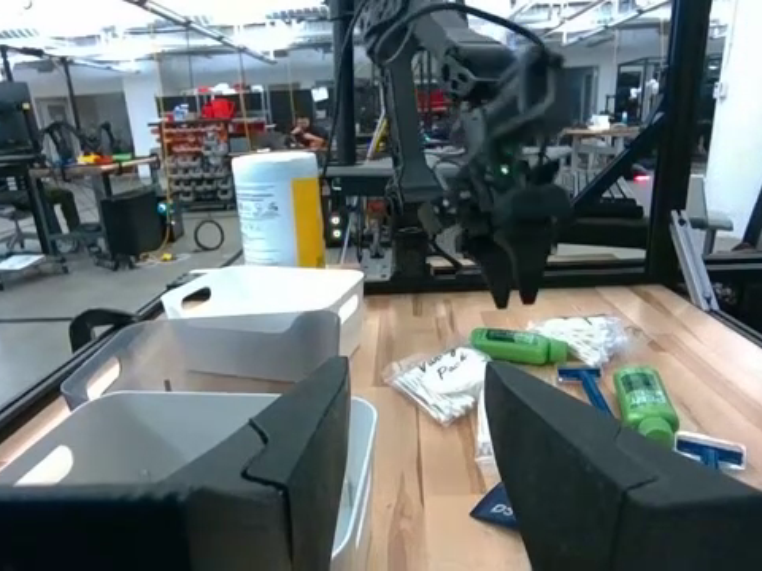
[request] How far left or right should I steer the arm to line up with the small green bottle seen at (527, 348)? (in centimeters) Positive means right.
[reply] 14.2
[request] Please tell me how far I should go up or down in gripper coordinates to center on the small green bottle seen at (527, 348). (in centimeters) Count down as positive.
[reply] 17.0
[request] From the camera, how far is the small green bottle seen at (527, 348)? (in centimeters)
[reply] 50.4
